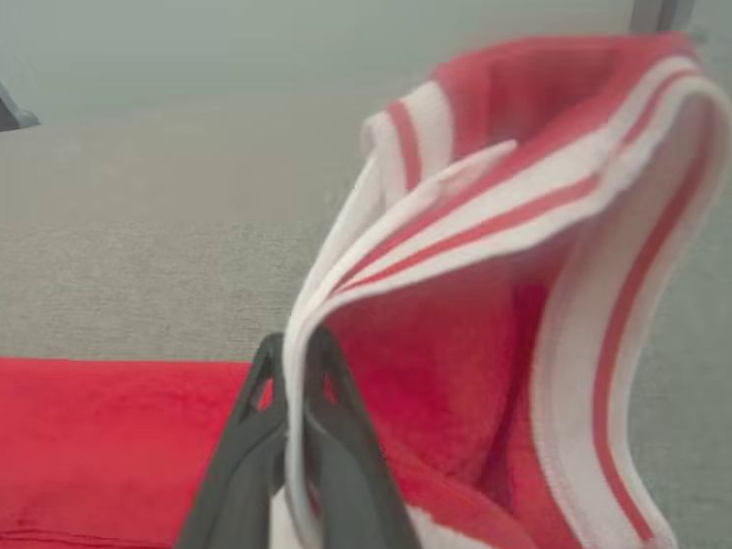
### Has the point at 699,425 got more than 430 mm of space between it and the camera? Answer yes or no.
no

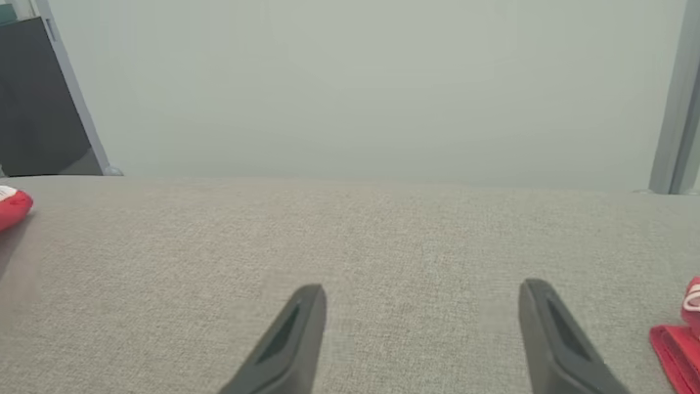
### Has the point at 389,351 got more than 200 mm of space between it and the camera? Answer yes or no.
yes

